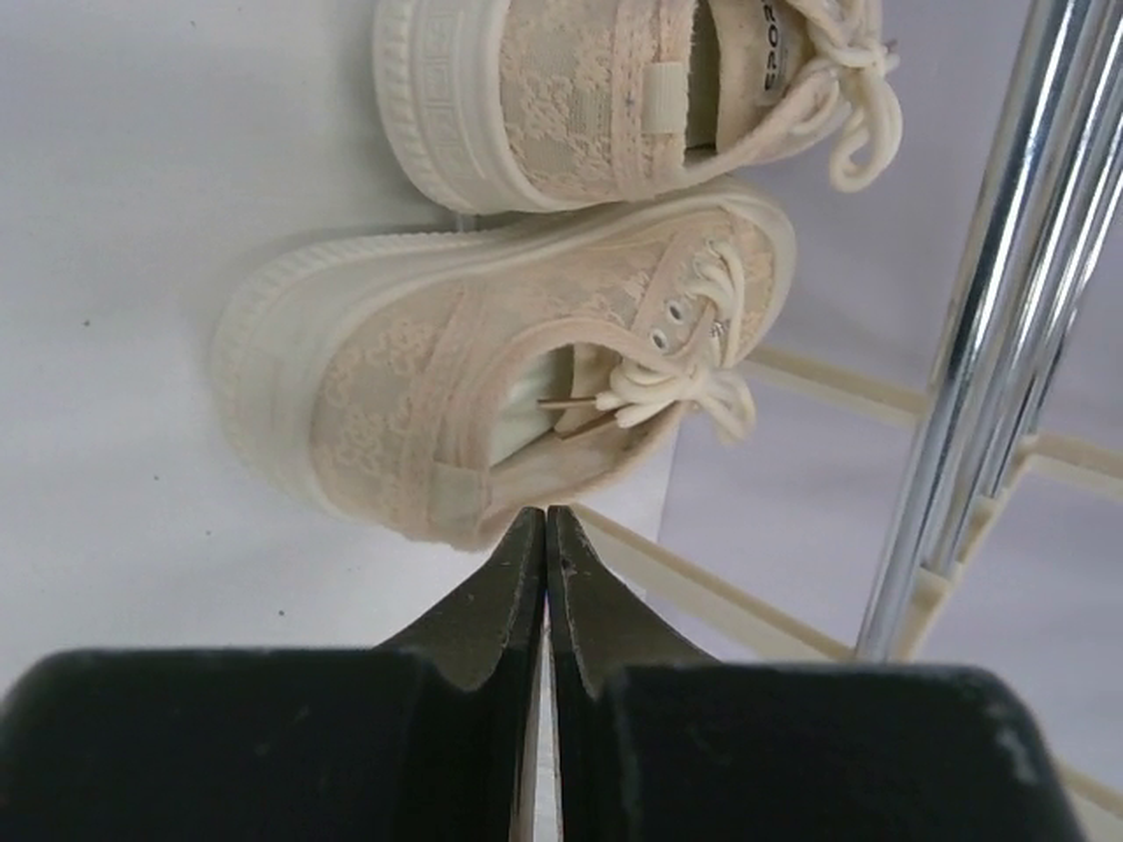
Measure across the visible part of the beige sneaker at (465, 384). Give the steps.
Physical size ≈ 18.3 cm
Edges: (225, 424), (761, 337)
Size in pixels = √((761 − 225)² + (424 − 337)²) = 543 px
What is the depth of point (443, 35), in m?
0.17
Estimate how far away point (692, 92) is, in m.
0.20
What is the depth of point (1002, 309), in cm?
14.5
